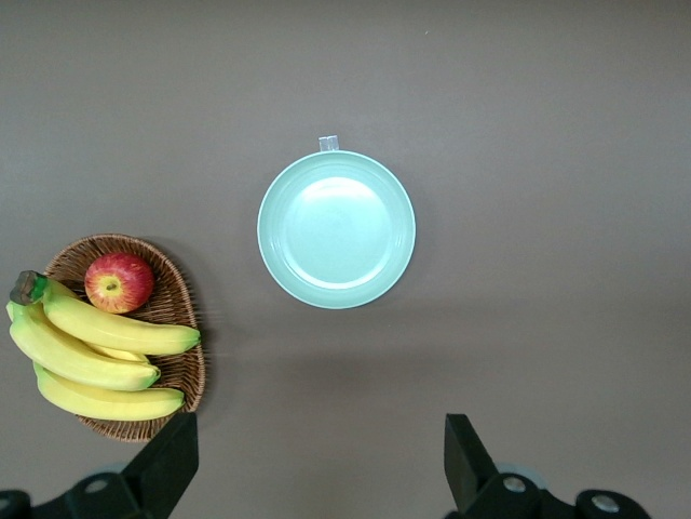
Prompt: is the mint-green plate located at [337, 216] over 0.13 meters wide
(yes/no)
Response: Yes

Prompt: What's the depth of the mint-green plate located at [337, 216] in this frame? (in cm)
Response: 54.1 centimeters

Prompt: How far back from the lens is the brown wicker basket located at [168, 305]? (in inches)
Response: 21.8 inches

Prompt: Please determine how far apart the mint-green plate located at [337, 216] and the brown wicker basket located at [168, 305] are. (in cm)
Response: 25.2 centimeters

